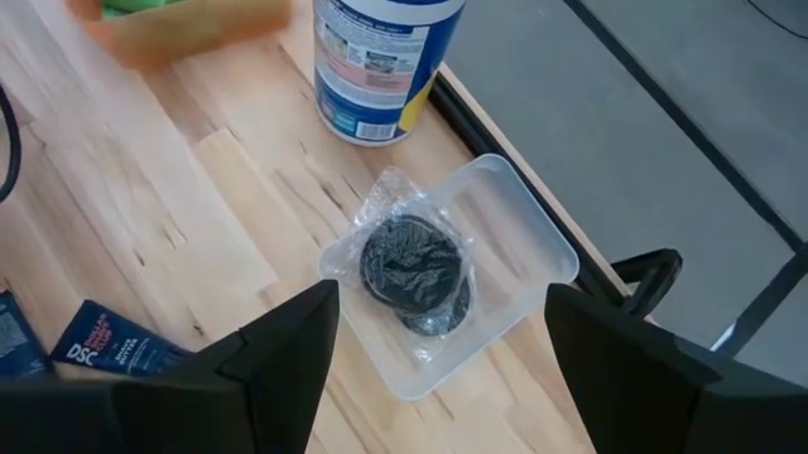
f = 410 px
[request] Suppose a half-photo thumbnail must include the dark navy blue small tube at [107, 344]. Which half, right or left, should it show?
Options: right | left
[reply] left
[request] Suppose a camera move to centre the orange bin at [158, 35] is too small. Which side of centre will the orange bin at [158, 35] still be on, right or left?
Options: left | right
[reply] left
